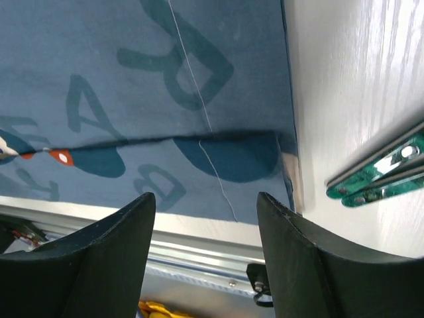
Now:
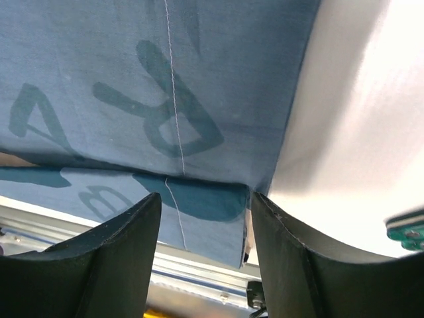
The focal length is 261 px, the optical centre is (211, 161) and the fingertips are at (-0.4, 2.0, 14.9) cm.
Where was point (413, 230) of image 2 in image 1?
[342, 186]
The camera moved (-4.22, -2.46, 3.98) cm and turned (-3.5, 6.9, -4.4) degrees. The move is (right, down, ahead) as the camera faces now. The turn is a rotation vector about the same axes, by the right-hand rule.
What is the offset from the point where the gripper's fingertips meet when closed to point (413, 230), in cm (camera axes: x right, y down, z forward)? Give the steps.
Same point in image 1: (342, 186)
Lens distortion: small
With the camera's turn undone = (342, 186) rotated by (3.5, -6.9, 4.4) degrees = (303, 177)
Disparity in x = 303 − 413 = -110 px
Pixels from centre = 303 − 211 = 92 px
Depth = (focal length × move right − pixels from centre × move ahead) ÷ disparity = (261 × (-4.22) − 92 × 3.98) ÷ (-110) = (-1101.42 − 366.16) ÷ (-110) = -1467.58 ÷ (-110) = 13.3 cm
Right of the camera = (x − centre x) × depth ÷ focal length = (413 − 211) × 13.3 ÷ 261 = 10.3 cm
Down from the camera = (y − centre y) × depth ÷ focal length = (230 − 161) × 13.3 ÷ 261 = 3.5 cm
Offset = (right, down, depth) − fingertips = (10.3, 3.5, 13.3) − (-0.4, 2.0, 14.9) = (10.7, 1.5, -1.6) cm
Between the fingers? no
